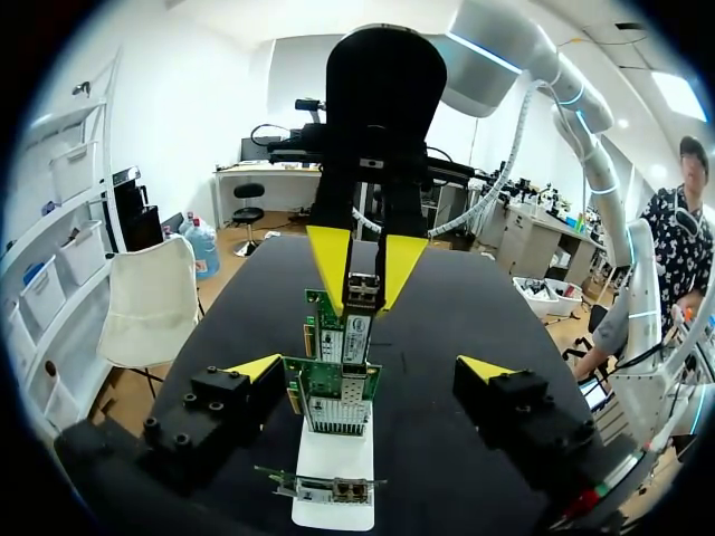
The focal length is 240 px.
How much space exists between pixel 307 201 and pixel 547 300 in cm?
286.7

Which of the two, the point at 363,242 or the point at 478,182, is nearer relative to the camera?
the point at 363,242

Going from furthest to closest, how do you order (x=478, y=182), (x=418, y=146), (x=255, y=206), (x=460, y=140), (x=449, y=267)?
(x=255, y=206), (x=460, y=140), (x=478, y=182), (x=449, y=267), (x=418, y=146)

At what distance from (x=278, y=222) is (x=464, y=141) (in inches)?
100.21

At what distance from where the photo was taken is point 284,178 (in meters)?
2.687

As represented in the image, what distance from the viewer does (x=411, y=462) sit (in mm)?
196

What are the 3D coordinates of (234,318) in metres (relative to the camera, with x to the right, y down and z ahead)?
(-0.233, 0.079, 0.355)

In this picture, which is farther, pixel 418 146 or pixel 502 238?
pixel 502 238

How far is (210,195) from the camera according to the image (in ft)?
7.047

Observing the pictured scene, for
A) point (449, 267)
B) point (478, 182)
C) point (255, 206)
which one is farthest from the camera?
point (255, 206)

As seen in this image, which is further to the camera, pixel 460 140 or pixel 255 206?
pixel 255 206

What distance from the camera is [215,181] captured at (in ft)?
7.067

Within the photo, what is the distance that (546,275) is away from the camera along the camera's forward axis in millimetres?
1801

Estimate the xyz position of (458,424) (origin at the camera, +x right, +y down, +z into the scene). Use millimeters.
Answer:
(115, 194, 239)

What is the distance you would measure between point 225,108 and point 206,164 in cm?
74.9

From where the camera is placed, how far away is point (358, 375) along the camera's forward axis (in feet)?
0.440

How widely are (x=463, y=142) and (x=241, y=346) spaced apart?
3095 millimetres

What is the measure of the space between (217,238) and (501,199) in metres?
2.985

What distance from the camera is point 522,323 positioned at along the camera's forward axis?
417 millimetres

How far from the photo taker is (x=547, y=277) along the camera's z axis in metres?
1.825

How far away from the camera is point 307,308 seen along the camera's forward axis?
0.407 m

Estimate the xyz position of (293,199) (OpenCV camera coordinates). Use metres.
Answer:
(-0.977, -0.963, 2.846)

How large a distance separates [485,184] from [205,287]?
2777 mm
